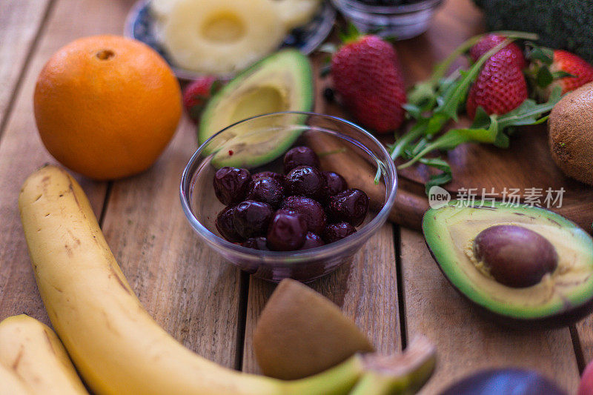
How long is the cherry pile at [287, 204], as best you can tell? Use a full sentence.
Physically, the cherry pile at [287, 204] is about 7.0 cm in length.
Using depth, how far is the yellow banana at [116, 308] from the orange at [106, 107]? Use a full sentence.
The direct distance between the yellow banana at [116, 308] and the orange at [106, 107] works out to 11.9 cm.
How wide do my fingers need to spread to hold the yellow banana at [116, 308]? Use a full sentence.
Width-wise, the yellow banana at [116, 308] comes in at 4.2 cm.
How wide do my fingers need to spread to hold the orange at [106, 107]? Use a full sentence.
The breadth of the orange at [106, 107] is about 7.8 cm.
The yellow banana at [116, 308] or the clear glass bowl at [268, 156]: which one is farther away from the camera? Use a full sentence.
Between the yellow banana at [116, 308] and the clear glass bowl at [268, 156], the more distant from the lens is the clear glass bowl.
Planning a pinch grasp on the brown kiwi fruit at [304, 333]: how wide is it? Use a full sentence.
A grasp on the brown kiwi fruit at [304, 333] requires a jaw opening of about 4.8 cm.
